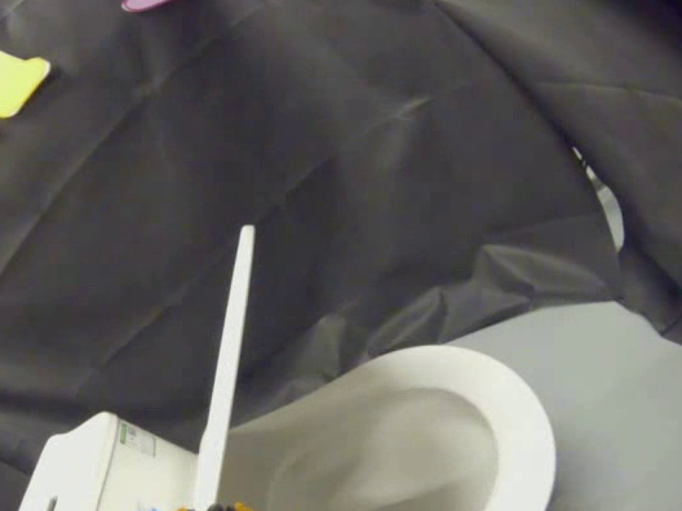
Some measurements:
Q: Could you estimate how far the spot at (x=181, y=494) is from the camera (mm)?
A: approx. 473 millimetres
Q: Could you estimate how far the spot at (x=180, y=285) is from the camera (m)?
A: approx. 0.957 metres
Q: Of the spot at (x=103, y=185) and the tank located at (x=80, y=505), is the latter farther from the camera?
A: no
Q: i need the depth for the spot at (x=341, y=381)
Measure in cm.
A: approx. 51.3 centimetres
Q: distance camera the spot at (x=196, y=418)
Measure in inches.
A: approx. 46.7 inches
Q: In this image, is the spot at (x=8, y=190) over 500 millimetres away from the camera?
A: yes
